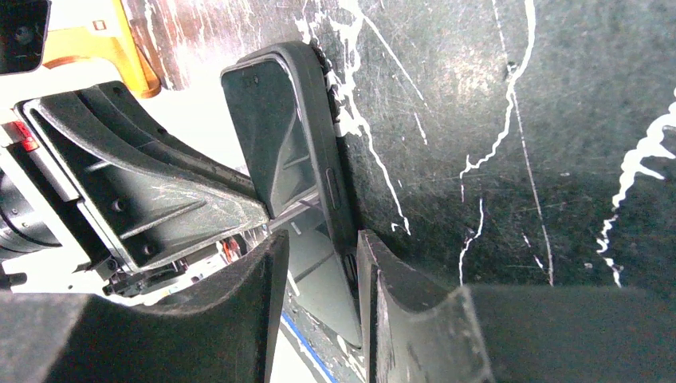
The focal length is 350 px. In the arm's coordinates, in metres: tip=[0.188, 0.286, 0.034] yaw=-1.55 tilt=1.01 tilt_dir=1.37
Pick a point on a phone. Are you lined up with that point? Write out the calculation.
Phone: at (275, 136)
Where the gripper would land if lowered vertically: (329, 231)
Error right in the image ~ -0.037 m
Error up in the image ~ 0.032 m
Image right, in the arm's axes = (cos(yaw), sin(yaw)) = (cos(-1.55), sin(-1.55)) = (0.021, -1.000)
Image up, in the arm's axes = (-sin(yaw), cos(yaw)) = (1.000, 0.021)
Move = error right * image right + error up * image up = -0.037 * (0.021, -1.000) + 0.032 * (1.000, 0.021) = (0.031, 0.038) m
Goal = tip + move = (0.188, 0.286) + (0.031, 0.038) = (0.219, 0.324) m
Length of the move = sqrt(0.031**2 + 0.038**2) = 0.049 m
Lined up (within 0.02 m)? 0.049 >= 0.02, so no
